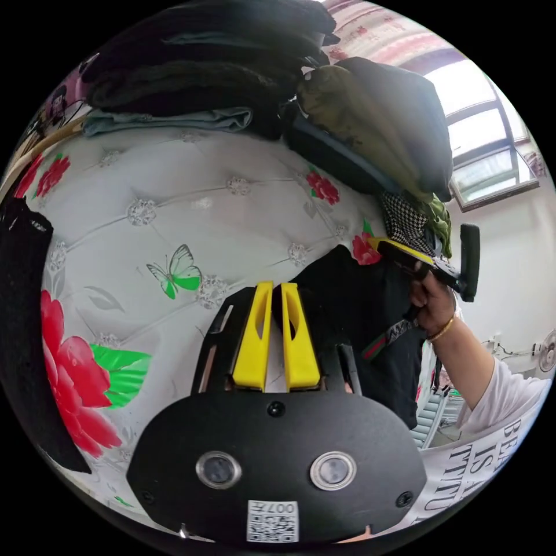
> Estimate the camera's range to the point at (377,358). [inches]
10.3 in
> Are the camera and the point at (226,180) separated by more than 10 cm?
yes
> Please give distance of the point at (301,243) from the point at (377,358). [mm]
259 mm
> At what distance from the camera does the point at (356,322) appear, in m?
0.248 m
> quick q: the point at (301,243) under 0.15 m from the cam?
no
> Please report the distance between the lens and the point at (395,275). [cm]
35.1 cm
